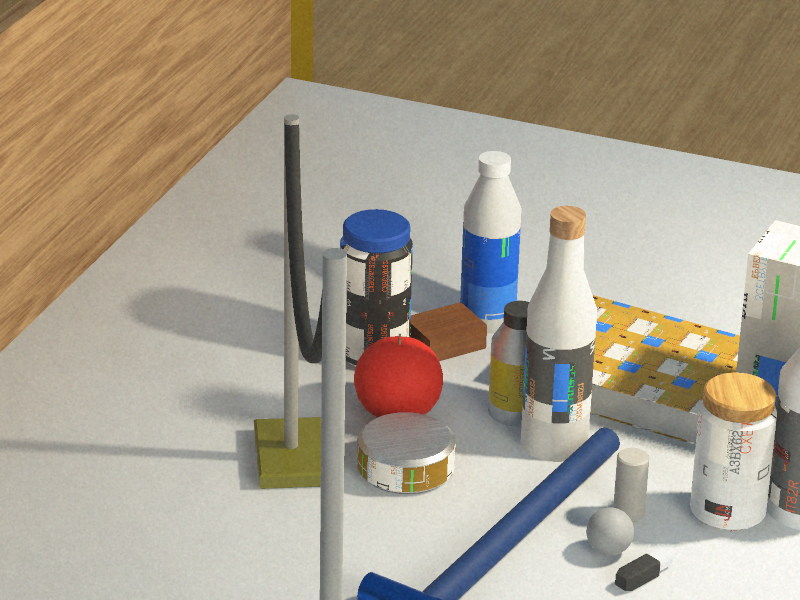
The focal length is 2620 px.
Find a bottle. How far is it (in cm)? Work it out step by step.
Location: (491, 241)
Edges: (487, 332), (494, 151)
Apparent size = sqrt((494 - 487)^2 + (332 - 151)^2) = 181 px
Real size: about 17.8 cm
Depth = focal length * real size / apparent size = 2620 * 17.8 / 181 = 257.7 cm
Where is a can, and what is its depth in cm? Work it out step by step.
Location: (406, 453)
Edges: (357, 453), (454, 453)
Apparent size = 454 - 357 = 97 px
Real size: about 8.4 cm
Depth = focal length * real size / apparent size = 2620 * 8.4 / 97 = 226.9 cm
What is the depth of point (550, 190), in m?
2.760
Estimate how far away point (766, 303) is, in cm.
224.4
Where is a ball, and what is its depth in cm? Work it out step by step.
Location: (610, 531)
Edges: (586, 531), (633, 531)
Apparent size = 633 - 586 = 47 px
Real size: about 3.9 cm
Depth = focal length * real size / apparent size = 2620 * 3.9 / 47 = 217.4 cm
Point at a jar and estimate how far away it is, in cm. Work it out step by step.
Location: (376, 278)
Edges: (374, 209), (381, 338)
Apparent size = sqrt((381 - 374)^2 + (338 - 209)^2) = 129 px
Real size: about 11.9 cm
Depth = focal length * real size / apparent size = 2620 * 11.9 / 129 = 241.7 cm
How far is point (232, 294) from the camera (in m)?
2.553
